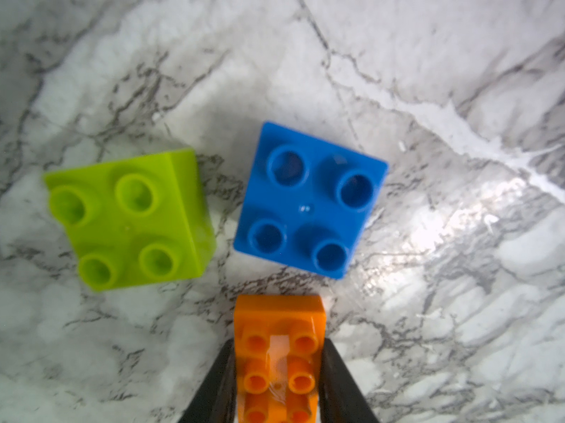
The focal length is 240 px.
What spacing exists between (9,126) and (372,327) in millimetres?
128

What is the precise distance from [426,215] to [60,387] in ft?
0.49

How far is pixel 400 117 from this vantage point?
0.226ft

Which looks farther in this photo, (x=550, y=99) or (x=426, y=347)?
(x=426, y=347)

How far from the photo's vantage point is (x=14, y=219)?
2.74 inches

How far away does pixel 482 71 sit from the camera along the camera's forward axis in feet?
0.22

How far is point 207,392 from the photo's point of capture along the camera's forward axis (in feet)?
0.21

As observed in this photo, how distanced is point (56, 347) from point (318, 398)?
0.10 m

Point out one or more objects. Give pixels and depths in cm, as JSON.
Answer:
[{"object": "blue brick", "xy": [309, 199], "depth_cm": 5.8}, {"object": "orange brick", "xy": [280, 322], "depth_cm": 7.5}, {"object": "lime brick", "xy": [127, 219], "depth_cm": 5.5}]

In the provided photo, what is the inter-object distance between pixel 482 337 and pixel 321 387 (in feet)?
0.24

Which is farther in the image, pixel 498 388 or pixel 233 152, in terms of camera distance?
pixel 498 388

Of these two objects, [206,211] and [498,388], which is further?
[498,388]

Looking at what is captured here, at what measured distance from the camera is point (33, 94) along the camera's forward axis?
0.198 ft

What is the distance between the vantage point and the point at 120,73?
60 mm

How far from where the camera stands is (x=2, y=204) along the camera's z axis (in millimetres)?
68

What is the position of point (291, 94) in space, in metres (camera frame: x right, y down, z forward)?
(0.002, -0.030, 0.065)

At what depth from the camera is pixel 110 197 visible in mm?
54

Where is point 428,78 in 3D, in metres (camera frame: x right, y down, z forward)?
(0.039, -0.034, 0.066)
